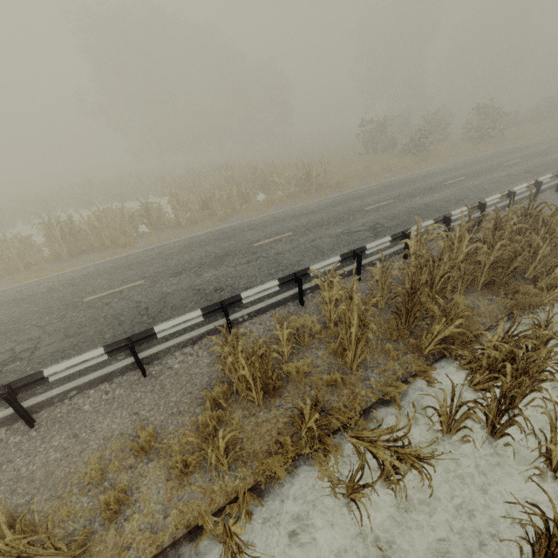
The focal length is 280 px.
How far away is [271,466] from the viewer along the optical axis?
4.15 metres

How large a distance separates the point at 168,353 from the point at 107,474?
2478 millimetres

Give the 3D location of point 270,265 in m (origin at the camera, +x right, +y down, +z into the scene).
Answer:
(-0.27, -0.45, 9.26)

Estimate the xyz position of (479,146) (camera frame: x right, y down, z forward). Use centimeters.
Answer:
(1802, -1190, 2512)

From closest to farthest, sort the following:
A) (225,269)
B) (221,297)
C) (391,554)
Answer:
(391,554), (221,297), (225,269)

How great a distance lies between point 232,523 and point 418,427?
3472 mm

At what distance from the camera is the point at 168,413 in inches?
201

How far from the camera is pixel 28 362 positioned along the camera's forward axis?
254 inches

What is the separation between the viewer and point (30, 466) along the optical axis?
179 inches

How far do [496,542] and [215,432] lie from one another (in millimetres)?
4186

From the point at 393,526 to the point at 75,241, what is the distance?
51.1ft

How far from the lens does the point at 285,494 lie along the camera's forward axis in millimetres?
4148

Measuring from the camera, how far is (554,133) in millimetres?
27266

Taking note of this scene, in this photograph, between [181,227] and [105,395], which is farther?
[181,227]

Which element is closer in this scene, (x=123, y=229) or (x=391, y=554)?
(x=391, y=554)

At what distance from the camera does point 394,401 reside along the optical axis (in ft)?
16.5

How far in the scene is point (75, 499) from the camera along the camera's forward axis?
4.04 m

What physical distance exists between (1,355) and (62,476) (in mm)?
4297

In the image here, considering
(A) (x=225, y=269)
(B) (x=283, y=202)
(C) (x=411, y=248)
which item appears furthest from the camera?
(B) (x=283, y=202)

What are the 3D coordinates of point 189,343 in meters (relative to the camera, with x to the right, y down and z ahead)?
(-2.11, 1.54, 6.59)

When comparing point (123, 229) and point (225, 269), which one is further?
point (123, 229)
